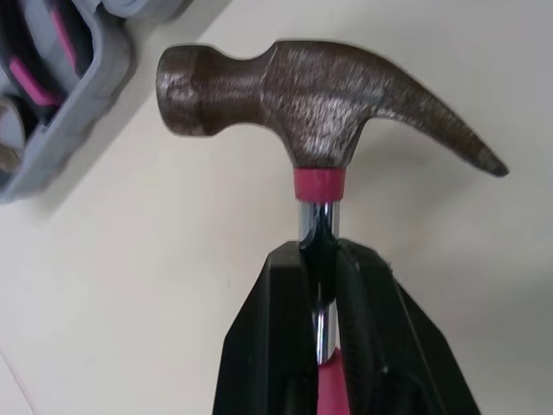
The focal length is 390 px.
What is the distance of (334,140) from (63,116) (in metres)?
0.134

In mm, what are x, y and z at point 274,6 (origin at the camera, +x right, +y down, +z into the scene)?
(-1, -71, 135)

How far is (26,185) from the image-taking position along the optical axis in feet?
0.636

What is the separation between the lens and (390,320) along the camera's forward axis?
0.065 m

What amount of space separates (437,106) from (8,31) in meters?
0.200

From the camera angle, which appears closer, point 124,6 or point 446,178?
point 446,178

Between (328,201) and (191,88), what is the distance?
0.138ft

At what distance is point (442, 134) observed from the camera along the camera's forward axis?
0.276 feet

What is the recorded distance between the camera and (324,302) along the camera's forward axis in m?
0.096

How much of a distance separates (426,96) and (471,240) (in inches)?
2.28

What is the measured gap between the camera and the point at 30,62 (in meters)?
0.182

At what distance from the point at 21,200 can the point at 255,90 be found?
0.627 feet

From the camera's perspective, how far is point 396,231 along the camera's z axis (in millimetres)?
126

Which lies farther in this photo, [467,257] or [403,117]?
[467,257]

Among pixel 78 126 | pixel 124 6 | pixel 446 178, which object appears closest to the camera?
pixel 446 178

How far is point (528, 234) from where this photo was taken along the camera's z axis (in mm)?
113

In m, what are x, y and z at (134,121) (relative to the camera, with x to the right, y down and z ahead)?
(-0.062, -0.038, 0.170)

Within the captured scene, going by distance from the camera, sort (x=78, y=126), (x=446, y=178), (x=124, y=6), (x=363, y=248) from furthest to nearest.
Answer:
(x=78, y=126) > (x=124, y=6) > (x=446, y=178) > (x=363, y=248)

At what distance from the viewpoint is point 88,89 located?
0.161m

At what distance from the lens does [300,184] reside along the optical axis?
9.6 cm

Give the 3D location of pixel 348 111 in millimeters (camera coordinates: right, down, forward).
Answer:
(16, -22, 87)

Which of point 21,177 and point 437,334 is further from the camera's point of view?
point 21,177

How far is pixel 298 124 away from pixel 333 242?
0.030m
